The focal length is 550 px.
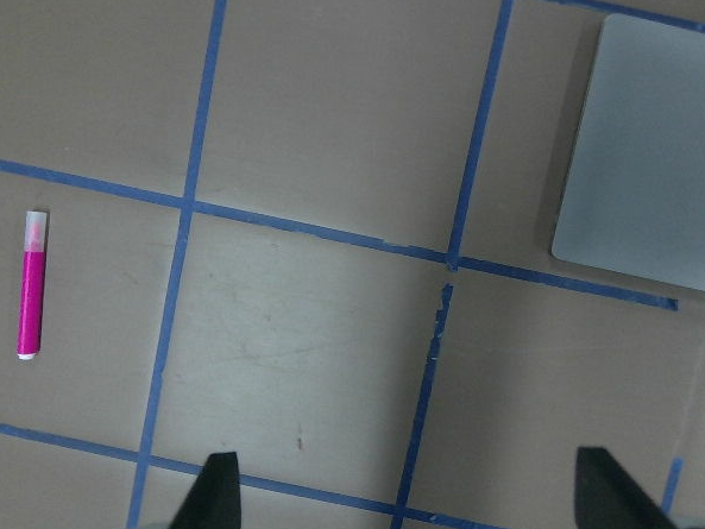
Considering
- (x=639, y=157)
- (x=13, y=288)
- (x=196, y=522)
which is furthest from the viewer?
(x=13, y=288)

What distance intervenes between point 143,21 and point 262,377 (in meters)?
0.33

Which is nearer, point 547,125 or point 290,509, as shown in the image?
point 547,125

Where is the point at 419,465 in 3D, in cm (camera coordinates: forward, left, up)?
(50.8, -6.1, -18.5)

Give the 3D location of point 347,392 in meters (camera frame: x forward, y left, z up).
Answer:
(0.503, 0.004, -0.117)

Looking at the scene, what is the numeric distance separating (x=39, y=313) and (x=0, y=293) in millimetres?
41

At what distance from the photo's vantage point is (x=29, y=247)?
1.608 feet

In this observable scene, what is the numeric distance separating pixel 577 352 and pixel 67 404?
46.8 centimetres

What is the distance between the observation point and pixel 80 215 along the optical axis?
0.49 meters

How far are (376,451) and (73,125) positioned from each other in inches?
15.68

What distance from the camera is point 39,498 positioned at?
521mm

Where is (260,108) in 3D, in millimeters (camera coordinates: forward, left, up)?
(482, 80, 136)

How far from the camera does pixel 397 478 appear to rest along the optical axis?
50.9cm

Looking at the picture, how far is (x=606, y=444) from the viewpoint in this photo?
501 mm

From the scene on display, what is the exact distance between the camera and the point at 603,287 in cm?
48.7

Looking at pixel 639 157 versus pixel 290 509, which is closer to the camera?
pixel 639 157

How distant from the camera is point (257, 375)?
50.4cm

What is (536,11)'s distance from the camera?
0.47m

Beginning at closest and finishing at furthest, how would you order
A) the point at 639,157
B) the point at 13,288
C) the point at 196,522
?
the point at 196,522 < the point at 639,157 < the point at 13,288

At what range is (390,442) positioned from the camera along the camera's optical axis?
0.51 meters

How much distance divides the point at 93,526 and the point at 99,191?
0.31m

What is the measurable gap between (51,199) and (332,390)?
30.4cm

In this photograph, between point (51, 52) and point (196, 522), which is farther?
point (51, 52)
